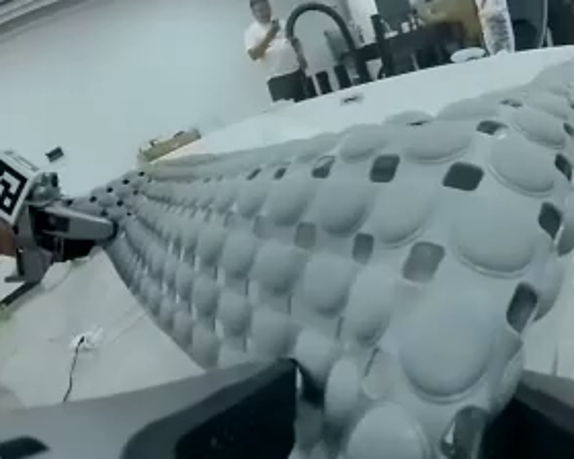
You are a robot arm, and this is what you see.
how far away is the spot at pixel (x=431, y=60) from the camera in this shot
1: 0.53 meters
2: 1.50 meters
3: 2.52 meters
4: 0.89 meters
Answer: 3
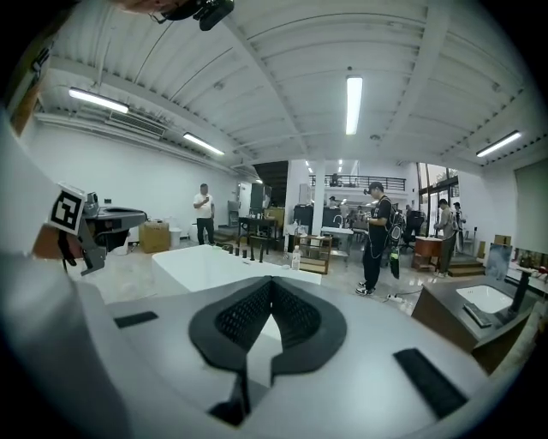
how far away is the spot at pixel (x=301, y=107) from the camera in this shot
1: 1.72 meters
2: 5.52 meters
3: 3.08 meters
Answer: 1
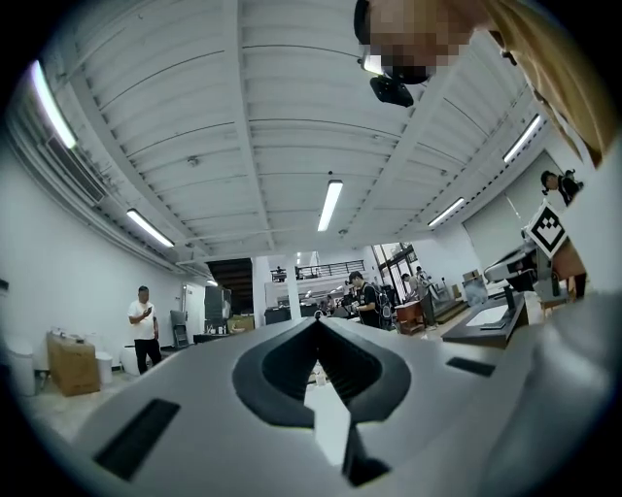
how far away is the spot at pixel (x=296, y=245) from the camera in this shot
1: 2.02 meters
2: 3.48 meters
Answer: 2
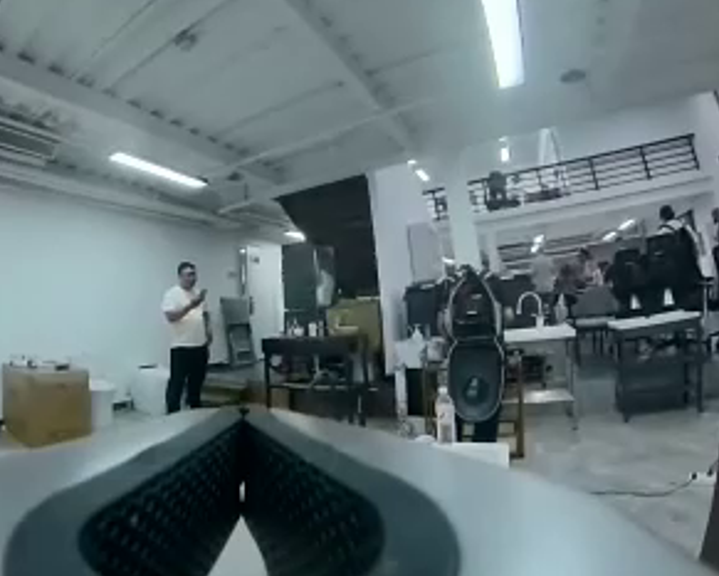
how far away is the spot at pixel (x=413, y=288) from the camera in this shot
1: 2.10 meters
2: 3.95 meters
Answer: 2
